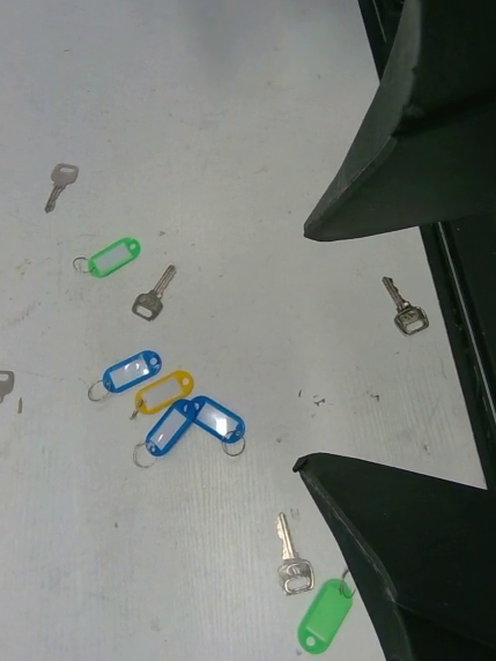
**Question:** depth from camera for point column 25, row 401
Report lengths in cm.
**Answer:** 36.7 centimetres.

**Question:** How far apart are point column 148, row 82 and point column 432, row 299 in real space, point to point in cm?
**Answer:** 35.1 centimetres.

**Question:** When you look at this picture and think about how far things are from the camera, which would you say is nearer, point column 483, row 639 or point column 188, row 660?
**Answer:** Point column 483, row 639.

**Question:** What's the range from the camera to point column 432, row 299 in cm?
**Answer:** 36.3 centimetres.

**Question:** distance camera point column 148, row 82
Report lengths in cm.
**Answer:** 46.2 centimetres.

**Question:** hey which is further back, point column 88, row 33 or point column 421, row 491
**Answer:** Point column 88, row 33.

